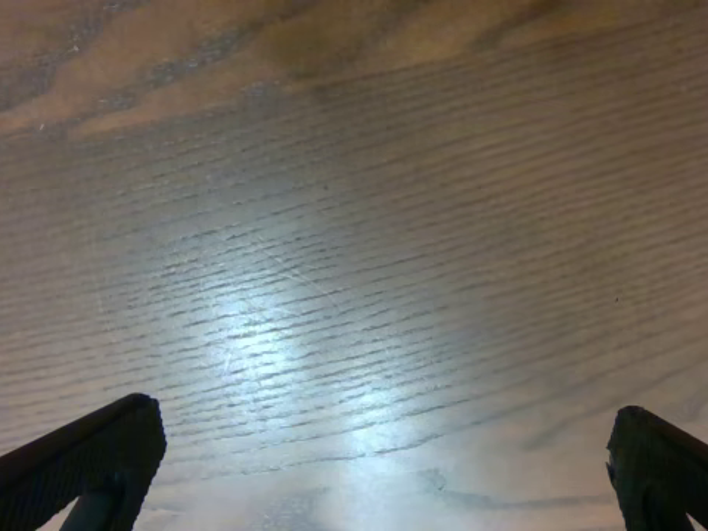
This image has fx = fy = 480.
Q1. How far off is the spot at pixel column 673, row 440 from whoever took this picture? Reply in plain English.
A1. The spot at pixel column 673, row 440 has a depth from the camera of 75mm.

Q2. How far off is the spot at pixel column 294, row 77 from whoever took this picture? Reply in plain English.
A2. The spot at pixel column 294, row 77 has a depth from the camera of 165mm.

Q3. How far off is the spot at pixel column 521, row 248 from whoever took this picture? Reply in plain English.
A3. The spot at pixel column 521, row 248 has a depth from the camera of 186mm.

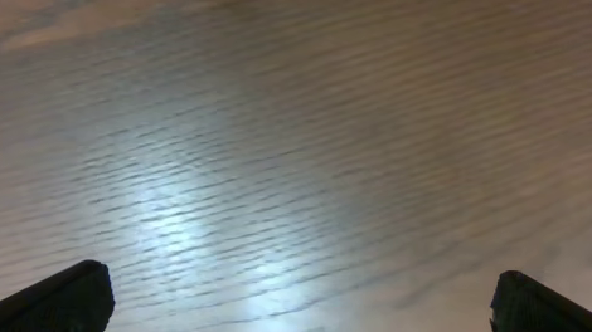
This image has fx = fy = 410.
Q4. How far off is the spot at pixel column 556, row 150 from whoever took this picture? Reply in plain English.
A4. The spot at pixel column 556, row 150 has a depth from the camera of 202mm.

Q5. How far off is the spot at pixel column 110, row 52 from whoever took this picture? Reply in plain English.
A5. The spot at pixel column 110, row 52 has a depth from the camera of 168mm.

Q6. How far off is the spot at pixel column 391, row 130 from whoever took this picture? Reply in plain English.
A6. The spot at pixel column 391, row 130 has a depth from the camera of 191mm.

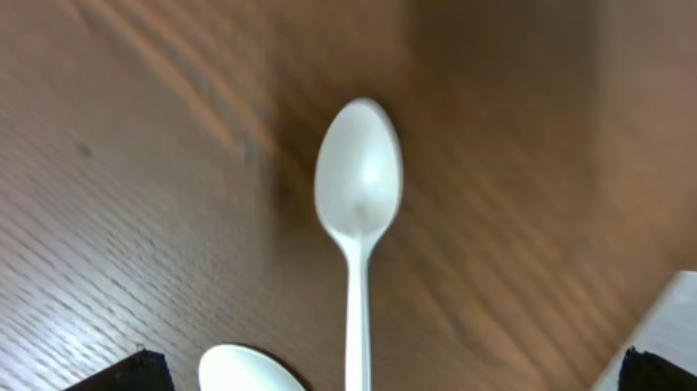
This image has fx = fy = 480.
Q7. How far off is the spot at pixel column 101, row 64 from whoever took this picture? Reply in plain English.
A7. The spot at pixel column 101, row 64 has a depth from the camera of 199mm.

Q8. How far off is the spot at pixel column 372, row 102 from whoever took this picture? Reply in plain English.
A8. The spot at pixel column 372, row 102 has a depth from the camera of 220mm.

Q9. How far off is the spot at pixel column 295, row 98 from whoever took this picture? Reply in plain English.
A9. The spot at pixel column 295, row 98 has a depth from the camera of 213mm.

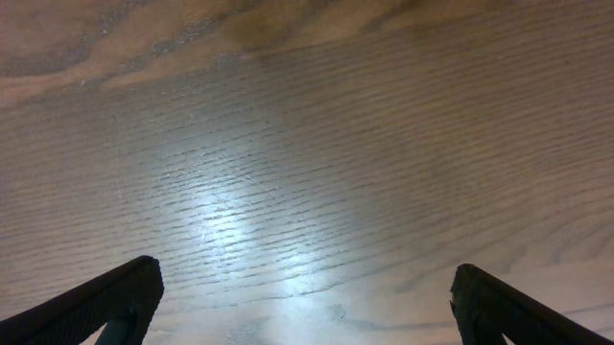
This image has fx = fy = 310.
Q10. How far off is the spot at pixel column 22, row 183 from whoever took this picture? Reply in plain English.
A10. The spot at pixel column 22, row 183 has a depth from the camera of 188mm.

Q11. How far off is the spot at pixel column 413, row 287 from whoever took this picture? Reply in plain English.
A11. The spot at pixel column 413, row 287 has a depth from the camera of 228mm.

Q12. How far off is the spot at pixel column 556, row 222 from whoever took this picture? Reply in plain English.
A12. The spot at pixel column 556, row 222 has a depth from the camera of 210mm.

